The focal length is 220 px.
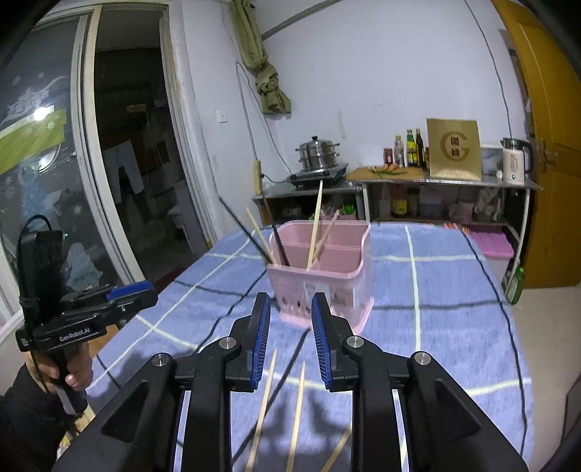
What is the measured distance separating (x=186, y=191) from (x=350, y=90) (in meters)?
1.557

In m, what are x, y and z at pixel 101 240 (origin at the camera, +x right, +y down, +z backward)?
(-0.921, -0.018, -0.810)

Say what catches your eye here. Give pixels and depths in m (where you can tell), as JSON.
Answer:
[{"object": "steel counter", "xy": [399, 182], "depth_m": 1.020}, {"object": "kettle", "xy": [514, 160]}, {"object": "pink compartmented utensil basket", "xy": [327, 291]}, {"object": "glass sliding door", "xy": [55, 163]}]

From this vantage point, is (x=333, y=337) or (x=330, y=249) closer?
(x=333, y=337)

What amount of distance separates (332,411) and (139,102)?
137.72 inches

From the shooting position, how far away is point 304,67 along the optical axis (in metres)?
1.328

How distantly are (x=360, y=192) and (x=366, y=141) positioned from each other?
0.534m

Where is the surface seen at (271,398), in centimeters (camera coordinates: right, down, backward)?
(-2.1, 19.5, -23.2)

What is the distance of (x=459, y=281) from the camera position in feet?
1.049

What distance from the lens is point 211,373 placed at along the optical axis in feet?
0.201

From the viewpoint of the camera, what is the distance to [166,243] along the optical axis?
10.280 feet

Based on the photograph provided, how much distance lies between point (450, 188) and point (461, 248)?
3.501ft

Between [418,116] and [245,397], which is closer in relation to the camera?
[245,397]

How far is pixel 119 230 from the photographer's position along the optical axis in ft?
2.786

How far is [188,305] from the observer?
45.1 centimetres

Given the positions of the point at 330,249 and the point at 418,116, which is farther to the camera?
the point at 418,116

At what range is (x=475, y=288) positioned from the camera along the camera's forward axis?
0.945ft

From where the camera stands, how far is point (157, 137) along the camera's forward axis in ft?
8.013
